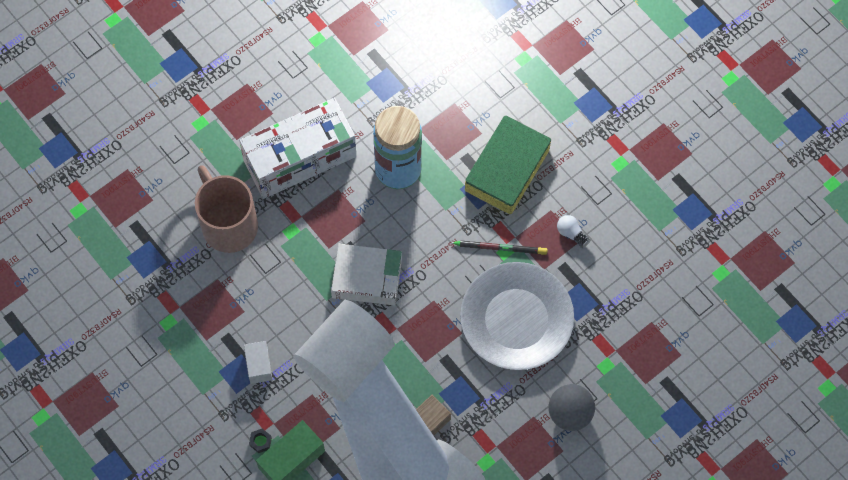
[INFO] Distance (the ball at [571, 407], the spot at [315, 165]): 0.5 m.
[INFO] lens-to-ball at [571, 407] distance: 2.3 m.
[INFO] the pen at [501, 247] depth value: 2.4 m.
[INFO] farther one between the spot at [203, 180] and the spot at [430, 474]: The spot at [203, 180].
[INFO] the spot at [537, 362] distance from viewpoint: 2.3 m.
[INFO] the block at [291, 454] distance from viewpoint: 2.3 m.
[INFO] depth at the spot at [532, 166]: 2.4 m.
